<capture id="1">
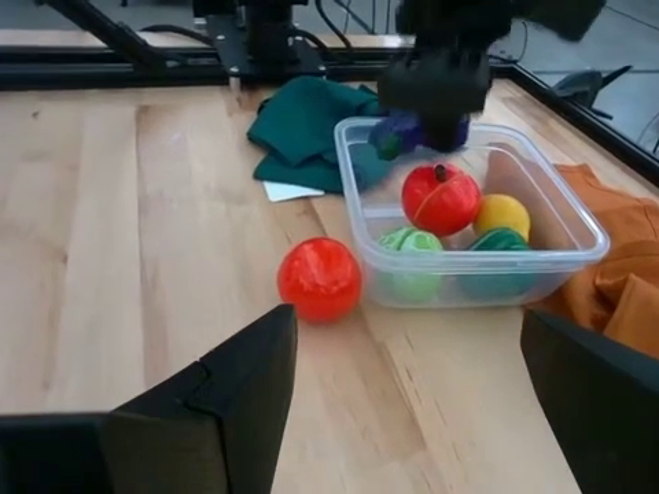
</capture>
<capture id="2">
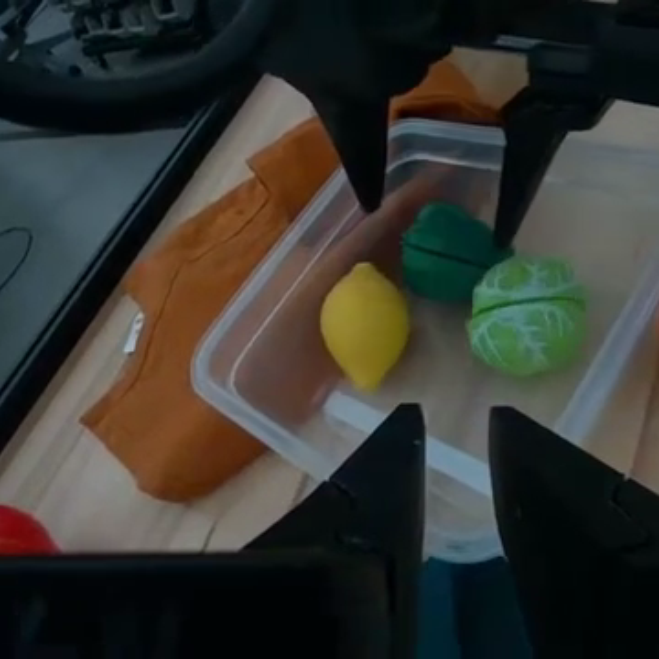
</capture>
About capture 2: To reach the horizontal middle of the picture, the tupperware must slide left.
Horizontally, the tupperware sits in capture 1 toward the right.
